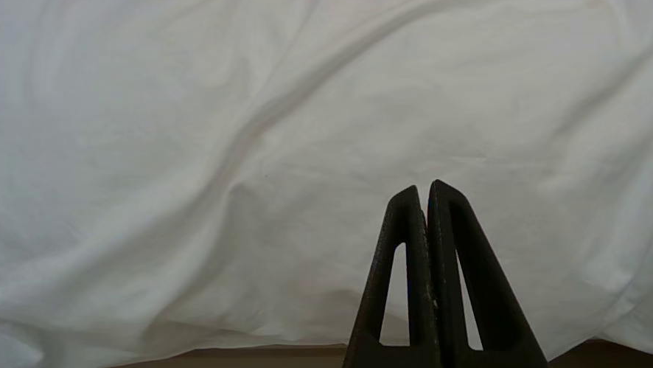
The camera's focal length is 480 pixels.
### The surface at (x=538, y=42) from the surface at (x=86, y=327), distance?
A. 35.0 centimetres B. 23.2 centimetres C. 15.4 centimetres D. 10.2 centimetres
A

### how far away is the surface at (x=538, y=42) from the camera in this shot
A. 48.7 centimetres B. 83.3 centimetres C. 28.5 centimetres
C

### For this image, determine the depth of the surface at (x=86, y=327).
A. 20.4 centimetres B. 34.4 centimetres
B

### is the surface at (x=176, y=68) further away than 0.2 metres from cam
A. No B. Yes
B

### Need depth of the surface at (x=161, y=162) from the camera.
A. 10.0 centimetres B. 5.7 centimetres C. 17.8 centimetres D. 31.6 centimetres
D

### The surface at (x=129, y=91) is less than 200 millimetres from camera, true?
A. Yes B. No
B

